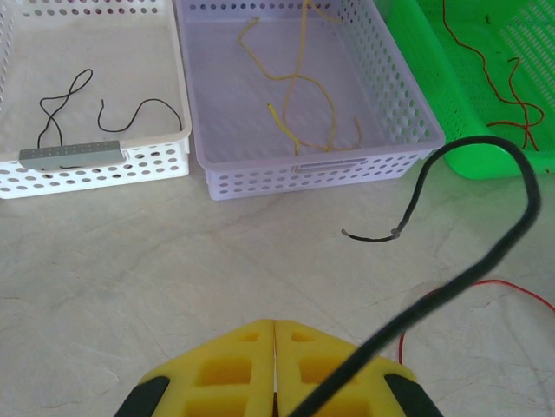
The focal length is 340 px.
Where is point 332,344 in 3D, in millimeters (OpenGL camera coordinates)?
(13, -30, -76)

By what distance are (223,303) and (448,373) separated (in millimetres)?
226

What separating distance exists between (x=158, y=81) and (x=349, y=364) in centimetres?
45.2

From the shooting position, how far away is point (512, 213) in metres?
0.421

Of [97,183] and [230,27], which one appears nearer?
[97,183]

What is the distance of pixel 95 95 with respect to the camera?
16.44 inches

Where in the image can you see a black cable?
(478, 270)

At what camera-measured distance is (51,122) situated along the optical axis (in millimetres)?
391

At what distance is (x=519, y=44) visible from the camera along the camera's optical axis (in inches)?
21.17

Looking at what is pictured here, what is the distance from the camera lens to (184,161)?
13.93 inches

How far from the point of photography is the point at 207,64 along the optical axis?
0.467 metres

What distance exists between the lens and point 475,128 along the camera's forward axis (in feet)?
1.136

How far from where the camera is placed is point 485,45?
0.561 meters

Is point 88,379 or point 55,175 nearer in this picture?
point 88,379

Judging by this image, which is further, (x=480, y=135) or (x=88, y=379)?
(x=480, y=135)

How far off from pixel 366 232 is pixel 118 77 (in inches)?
14.37

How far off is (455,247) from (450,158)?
11.5 cm

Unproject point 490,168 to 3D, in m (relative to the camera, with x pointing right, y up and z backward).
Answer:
(0.252, 0.047, -0.391)
